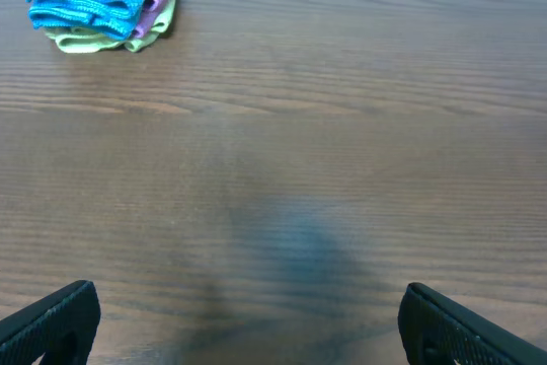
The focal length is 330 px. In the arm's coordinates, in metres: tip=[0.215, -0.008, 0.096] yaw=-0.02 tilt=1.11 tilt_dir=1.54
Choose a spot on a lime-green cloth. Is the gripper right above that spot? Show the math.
Lime-green cloth: at (76, 40)
Where the gripper would land: (238, 364)
Offset right in the image ≈ -0.176 m
Offset up in the image ≈ 0.297 m
Image right, in the arm's axes = (cos(yaw), sin(yaw)) = (cos(-0.02), sin(-0.02)) = (1.000, -0.020)
Image up, in the arm's axes = (-sin(yaw), cos(yaw)) = (0.020, 1.000)
Move = offset right × image right + offset up × image up = -0.176 × (1.000, -0.020) + 0.297 × (0.020, 1.000) = (-0.170, 0.301) m
Target = tip + move = (0.215, -0.008) + (-0.170, 0.301) = (0.045, 0.293) m
Distance to move = √((-0.170)² + 0.301²) = 0.346 m
Lined up (within 0.02 m)? 0.346 ≥ 0.02, so no
